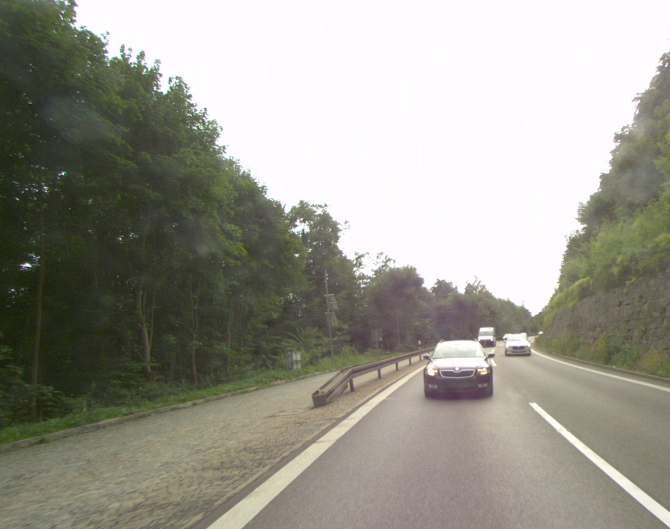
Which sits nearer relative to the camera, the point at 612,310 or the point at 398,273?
the point at 612,310

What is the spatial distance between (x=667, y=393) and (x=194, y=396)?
1760cm

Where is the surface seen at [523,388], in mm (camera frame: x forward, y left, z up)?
(11315, -5682, -3695)

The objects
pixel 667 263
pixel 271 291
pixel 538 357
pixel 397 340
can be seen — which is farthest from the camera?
pixel 397 340

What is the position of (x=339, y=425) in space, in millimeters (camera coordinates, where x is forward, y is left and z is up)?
(7785, -85, -3087)

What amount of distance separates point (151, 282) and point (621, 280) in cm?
2235

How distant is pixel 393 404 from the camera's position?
32.5ft

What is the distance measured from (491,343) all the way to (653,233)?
3399 centimetres

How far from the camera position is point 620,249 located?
2005 centimetres

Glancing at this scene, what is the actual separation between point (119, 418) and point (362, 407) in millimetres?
7756

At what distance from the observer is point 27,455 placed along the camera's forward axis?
1031 centimetres

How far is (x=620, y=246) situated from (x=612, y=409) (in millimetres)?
16452

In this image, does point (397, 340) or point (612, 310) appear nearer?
point (612, 310)

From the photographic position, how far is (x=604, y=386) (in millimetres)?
10687

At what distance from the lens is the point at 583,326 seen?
78.2 ft

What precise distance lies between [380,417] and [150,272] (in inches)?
535

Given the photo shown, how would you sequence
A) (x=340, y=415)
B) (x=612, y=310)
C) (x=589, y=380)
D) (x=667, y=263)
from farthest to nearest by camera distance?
(x=612, y=310), (x=667, y=263), (x=589, y=380), (x=340, y=415)

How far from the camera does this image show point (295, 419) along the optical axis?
30.8ft

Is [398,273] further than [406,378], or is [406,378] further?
[398,273]

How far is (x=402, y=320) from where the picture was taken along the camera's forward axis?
5913 centimetres

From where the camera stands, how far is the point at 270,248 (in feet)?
90.4

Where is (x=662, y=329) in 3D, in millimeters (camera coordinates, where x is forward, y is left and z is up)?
(12539, -11759, -2122)

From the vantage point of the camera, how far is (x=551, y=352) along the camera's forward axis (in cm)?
2825
